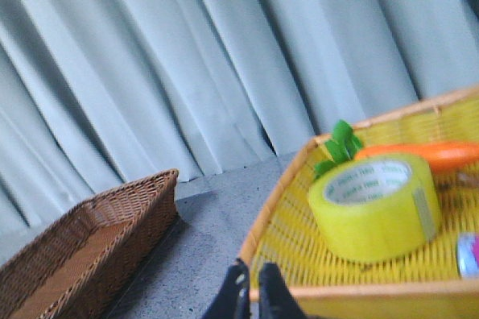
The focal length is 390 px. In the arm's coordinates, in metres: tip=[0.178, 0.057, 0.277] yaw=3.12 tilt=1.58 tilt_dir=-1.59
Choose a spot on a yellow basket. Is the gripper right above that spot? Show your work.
Yellow basket: pixel (416, 289)
Going straight down, the gripper lands: below the image
Error right in the image ≈ 0.057 m
Error up in the image ≈ 0.082 m
Image right, in the arm's axes = (cos(yaw), sin(yaw)) = (cos(3.12), sin(3.12)) = (-1.000, 0.022)
Image up, in the arm's axes = (-sin(yaw), cos(yaw)) = (-0.022, -1.000)
Move = error right × image right + error up × image up = 0.057 × (-1.000, 0.022) + 0.082 × (-0.022, -1.000) = (-0.059, -0.081) m
Goal = tip + move = (0.178, 0.057) + (-0.059, -0.081) = (0.119, -0.024) m
Length of the move = √((-0.059)² + (-0.081)²) = 0.100 m
Lined up (within 0.02 m)? 0.100 ≥ 0.02, so no
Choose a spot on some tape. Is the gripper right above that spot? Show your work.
Tape: pixel (375, 205)
Going straight down, the gripper lands: below the image
Error right in the image ≈ 0.071 m
Error up in the image ≈ 0.201 m
Image right, in the arm's axes = (cos(yaw), sin(yaw)) = (cos(3.12), sin(3.12)) = (-1.000, 0.022)
Image up, in the arm's axes = (-sin(yaw), cos(yaw)) = (-0.022, -1.000)
Move = error right × image right + error up × image up = 0.071 × (-1.000, 0.022) + 0.201 × (-0.022, -1.000) = (-0.075, -0.199) m
Goal = tip + move = (0.178, 0.057) + (-0.075, -0.199) = (0.103, -0.142) m
Length of the move = √((-0.075)² + (-0.199)²) = 0.213 m
Lined up (within 0.02 m)? 0.213 ≥ 0.02, so no
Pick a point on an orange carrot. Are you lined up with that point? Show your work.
Orange carrot: pixel (448, 156)
Going straight down, the gripper lands: below the image
Error right in the image ≈ 0.156 m
Error up in the image ≈ 0.253 m
Image right, in the arm's axes = (cos(yaw), sin(yaw)) = (cos(3.12), sin(3.12)) = (-1.000, 0.022)
Image up, in the arm's axes = (-sin(yaw), cos(yaw)) = (-0.022, -1.000)
Move = error right × image right + error up × image up = 0.156 × (-1.000, 0.022) + 0.253 × (-0.022, -1.000) = (-0.162, -0.250) m
Goal = tip + move = (0.178, 0.057) + (-0.162, -0.250) = (0.016, -0.193) m
Length of the move = √((-0.162)² + (-0.250)²) = 0.298 m
Lined up (within 0.02 m)? 0.298 ≥ 0.02, so no
